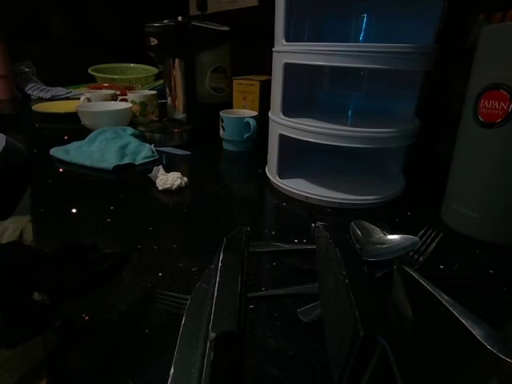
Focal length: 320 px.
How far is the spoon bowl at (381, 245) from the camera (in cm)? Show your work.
Real size ≈ 6.0 cm
Endpoints: (351, 236), (407, 253)
Apparent size = √((407 − 351)² + (253 − 236)²) = 59 px
Distance = focal length × real size ÷ apparent size = 320 × 6.0 ÷ 59 = 32.5 cm
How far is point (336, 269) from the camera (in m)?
0.084
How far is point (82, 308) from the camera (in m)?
0.269
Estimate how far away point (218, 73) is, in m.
0.731
